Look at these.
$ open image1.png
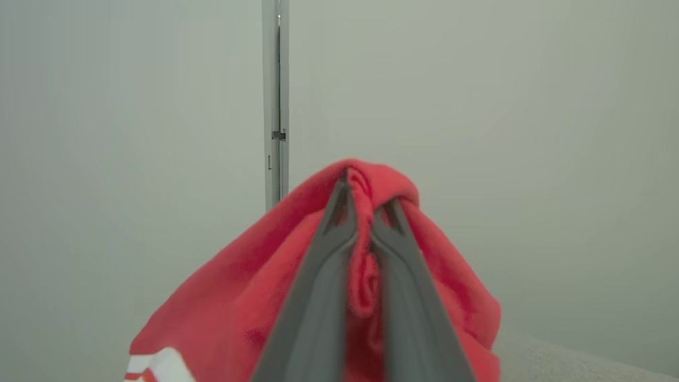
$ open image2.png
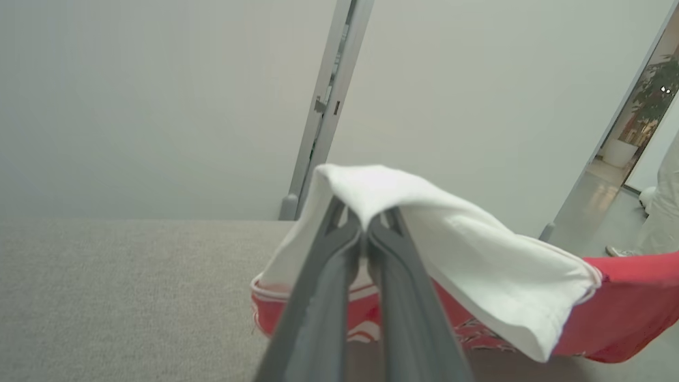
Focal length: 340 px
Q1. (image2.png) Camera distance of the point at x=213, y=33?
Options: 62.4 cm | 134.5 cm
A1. 62.4 cm

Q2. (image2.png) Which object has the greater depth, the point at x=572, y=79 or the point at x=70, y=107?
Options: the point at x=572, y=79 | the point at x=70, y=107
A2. the point at x=572, y=79

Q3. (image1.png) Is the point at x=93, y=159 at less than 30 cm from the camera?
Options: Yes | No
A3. No

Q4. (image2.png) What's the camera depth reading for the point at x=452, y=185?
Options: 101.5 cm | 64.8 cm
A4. 101.5 cm

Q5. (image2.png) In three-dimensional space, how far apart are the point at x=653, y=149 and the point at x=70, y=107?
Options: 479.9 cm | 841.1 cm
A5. 479.9 cm

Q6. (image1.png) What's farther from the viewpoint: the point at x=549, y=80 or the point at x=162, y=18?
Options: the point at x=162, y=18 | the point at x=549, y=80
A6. the point at x=549, y=80

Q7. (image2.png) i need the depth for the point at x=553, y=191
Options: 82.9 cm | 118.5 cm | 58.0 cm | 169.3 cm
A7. 118.5 cm

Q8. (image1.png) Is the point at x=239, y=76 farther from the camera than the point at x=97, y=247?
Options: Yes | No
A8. Yes

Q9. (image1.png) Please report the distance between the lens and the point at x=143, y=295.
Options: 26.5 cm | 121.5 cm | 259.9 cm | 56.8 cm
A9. 56.8 cm

